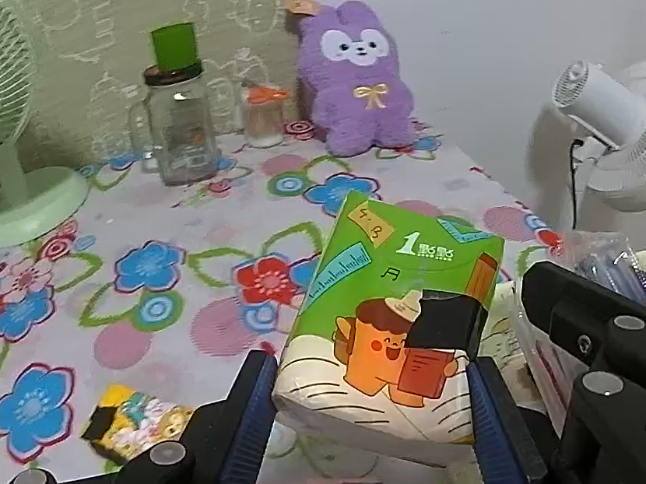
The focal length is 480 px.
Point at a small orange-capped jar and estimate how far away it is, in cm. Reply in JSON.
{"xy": [265, 116], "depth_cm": 59.7}
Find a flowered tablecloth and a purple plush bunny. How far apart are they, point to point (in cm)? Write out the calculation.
Flowered tablecloth: pixel (176, 286), depth ≈ 39.6 cm
Purple plush bunny: pixel (357, 78), depth ≈ 57.2 cm
Difference in the image plane ≈ 28.7 cm
Depth difference = 57.2 − 39.6 = 17.6 cm
Total distance = √(difference in the image plane² + depth difference²) = √(28.7² + 17.6²) = 33.7 cm
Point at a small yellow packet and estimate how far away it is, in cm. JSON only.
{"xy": [136, 423], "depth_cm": 25.7}
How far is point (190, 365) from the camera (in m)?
0.33
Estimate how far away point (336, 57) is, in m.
0.57
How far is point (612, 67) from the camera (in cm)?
85.5
